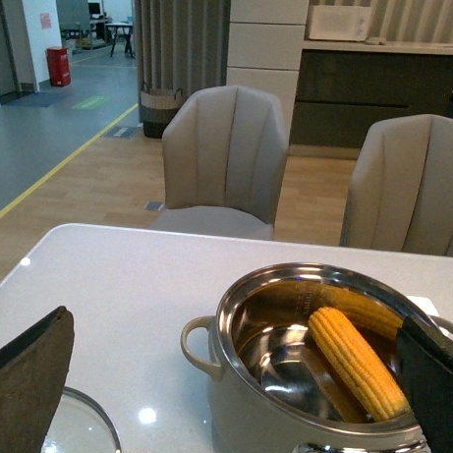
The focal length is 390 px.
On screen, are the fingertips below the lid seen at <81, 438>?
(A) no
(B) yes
A
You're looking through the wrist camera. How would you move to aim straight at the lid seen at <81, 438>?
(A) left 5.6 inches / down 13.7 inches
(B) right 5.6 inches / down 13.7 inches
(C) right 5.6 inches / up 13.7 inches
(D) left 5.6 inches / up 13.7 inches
A
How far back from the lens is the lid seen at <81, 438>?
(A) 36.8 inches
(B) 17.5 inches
B
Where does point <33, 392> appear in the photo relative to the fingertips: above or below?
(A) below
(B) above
A
